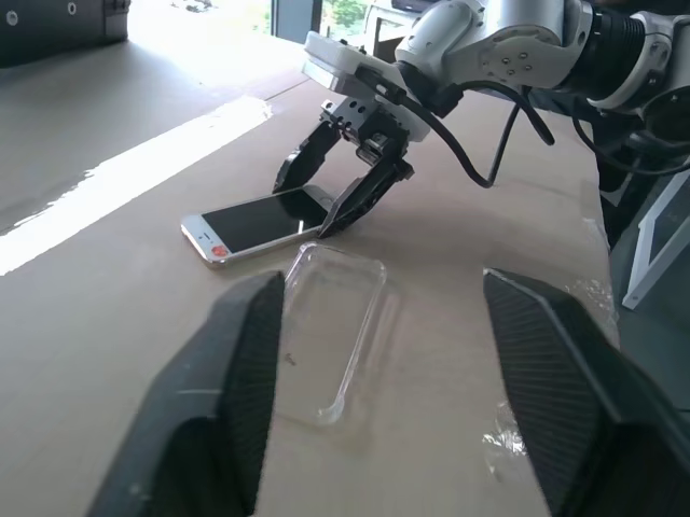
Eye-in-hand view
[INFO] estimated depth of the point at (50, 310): 22.1 centimeters
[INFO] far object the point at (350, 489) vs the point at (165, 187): The point at (165, 187)
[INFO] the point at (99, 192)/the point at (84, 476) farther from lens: The point at (99, 192)
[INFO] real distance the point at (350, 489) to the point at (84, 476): 10.6 centimeters
